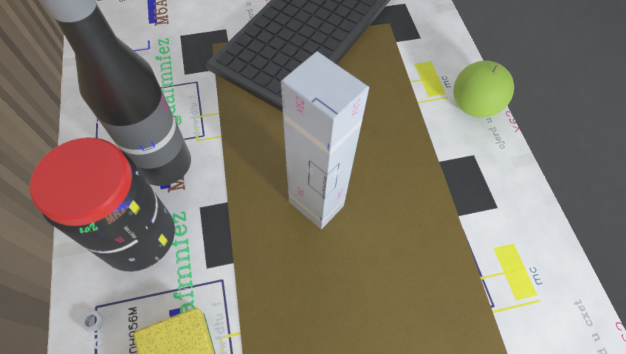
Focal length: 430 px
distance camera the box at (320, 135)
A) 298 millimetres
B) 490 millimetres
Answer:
A)
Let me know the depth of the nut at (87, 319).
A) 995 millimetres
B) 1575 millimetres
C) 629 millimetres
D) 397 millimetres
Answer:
D)
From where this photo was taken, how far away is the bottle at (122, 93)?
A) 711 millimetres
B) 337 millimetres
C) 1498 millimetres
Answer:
B)
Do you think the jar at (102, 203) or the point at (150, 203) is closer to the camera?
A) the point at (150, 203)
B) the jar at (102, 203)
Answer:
B)
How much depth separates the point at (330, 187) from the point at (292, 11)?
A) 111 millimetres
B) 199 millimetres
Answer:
B)
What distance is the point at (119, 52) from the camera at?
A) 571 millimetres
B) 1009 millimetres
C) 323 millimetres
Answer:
C)
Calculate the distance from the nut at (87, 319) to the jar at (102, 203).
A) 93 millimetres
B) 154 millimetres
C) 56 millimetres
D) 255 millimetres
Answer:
B)
